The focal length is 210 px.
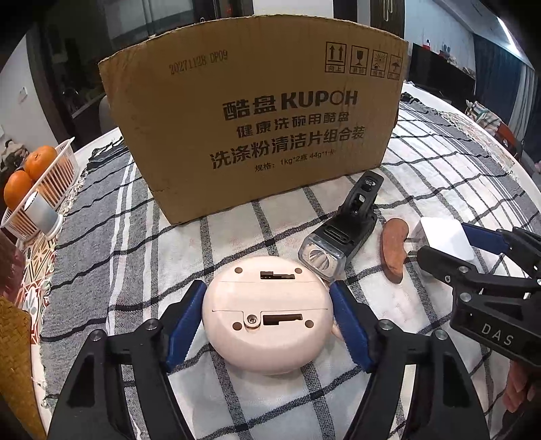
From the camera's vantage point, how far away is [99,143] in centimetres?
38.2

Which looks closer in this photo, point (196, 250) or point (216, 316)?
point (216, 316)

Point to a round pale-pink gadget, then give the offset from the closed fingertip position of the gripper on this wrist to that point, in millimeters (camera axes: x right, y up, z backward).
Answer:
[266,315], offset (0, -4, 41)

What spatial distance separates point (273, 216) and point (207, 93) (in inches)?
4.34

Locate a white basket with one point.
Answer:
(50, 183)

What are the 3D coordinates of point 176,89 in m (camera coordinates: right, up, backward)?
(-0.052, 0.080, -0.090)

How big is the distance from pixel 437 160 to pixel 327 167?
206 millimetres

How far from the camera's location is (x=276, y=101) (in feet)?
0.384

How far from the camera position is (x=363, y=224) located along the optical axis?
0.121m

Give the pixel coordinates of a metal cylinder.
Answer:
(42,212)

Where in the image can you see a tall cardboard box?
(256, 129)

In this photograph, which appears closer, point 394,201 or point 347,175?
point 394,201

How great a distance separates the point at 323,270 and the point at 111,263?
18.7 cm

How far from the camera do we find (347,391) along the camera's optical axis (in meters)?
0.091

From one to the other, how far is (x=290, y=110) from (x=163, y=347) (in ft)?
0.500

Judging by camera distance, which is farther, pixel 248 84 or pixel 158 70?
pixel 248 84

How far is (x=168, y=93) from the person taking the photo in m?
0.090

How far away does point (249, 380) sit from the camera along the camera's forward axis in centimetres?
10.1

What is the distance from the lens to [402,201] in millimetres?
176

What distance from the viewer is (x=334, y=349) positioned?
10.9 cm

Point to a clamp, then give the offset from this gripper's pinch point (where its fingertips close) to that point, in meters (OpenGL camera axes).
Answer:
(342, 234), offset (0.043, 0.033, 0.016)

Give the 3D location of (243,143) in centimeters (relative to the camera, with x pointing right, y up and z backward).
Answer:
(-1.7, 6.0, -13.5)
